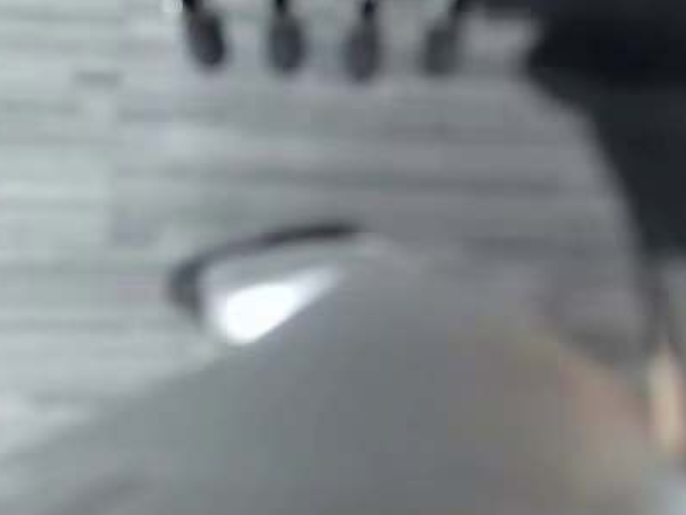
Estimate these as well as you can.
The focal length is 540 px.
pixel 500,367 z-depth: 143 mm.
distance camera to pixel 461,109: 505 mm.
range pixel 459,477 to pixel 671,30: 89 mm.
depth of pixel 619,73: 72 mm.
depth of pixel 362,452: 115 mm.
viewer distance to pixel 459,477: 112 mm.
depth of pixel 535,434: 125 mm.
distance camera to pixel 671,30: 61 mm.
